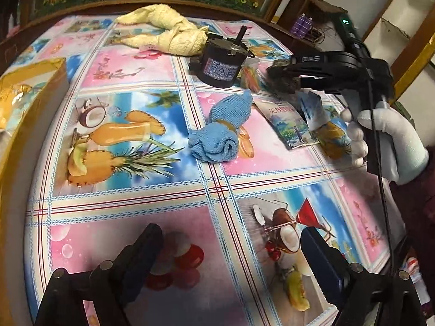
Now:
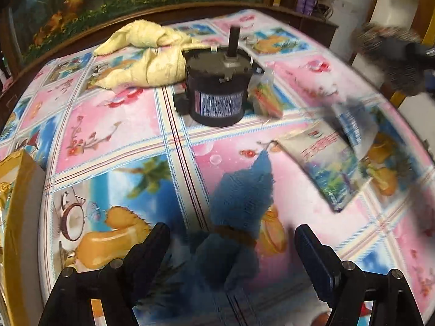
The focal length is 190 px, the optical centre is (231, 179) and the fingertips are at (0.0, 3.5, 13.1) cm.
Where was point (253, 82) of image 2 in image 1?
[246, 62]
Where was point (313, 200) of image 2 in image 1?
[274, 139]
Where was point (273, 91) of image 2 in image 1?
[256, 73]
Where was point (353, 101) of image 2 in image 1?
[313, 95]
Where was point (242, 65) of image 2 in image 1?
[242, 50]
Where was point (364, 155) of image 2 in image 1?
[315, 129]
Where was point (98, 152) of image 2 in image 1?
[124, 80]
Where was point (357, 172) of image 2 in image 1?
[307, 133]
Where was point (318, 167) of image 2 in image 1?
[279, 119]
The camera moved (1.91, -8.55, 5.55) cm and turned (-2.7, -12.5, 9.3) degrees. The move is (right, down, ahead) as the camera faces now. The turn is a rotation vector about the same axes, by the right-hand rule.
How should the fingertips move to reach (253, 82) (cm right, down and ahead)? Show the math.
Match in image 1: (246, 62)
Lens distortion: too large to triangulate
Depth ≈ 14.8 cm
Right of the camera ≈ 1.9 cm
Down from the camera ≈ -8.4 cm
From the fingertips = (right, down, depth) − fingertips = (1.9, -8.4, 14.8) − (0.0, 3.5, 13.1) = (1.9, -11.9, 1.7) cm
Is that point where the fingertips would close? no
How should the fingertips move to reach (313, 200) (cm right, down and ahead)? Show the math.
Match in image 1: (274, 139)
Lens distortion: small
With the camera's turn undone = (274, 139) rotated by (2.7, 12.5, -9.3) degrees = (313, 116)
Disparity in y = 116 − 200 = -84 px
Pixels from centre = 116 − 179 = -63 px
Depth = (focal length × move down − pixels from centre × move ahead) ÷ disparity = (190 × (-8.55) − (-63) × 5.55) ÷ (-84) = (-1624.5 − (-349.65)) ÷ (-84) = -1274.85 ÷ (-84) = 15.2 cm
Right of the camera ≈ 7.0 cm
Down from the camera ≈ 1.8 cm
From the fingertips = (right, down, depth) − fingertips = (7.0, 1.8, 15.2) − (0.0, 3.5, 13.1) = (7.0, -1.7, 2.1) cm
Is that point where the fingertips would close? no
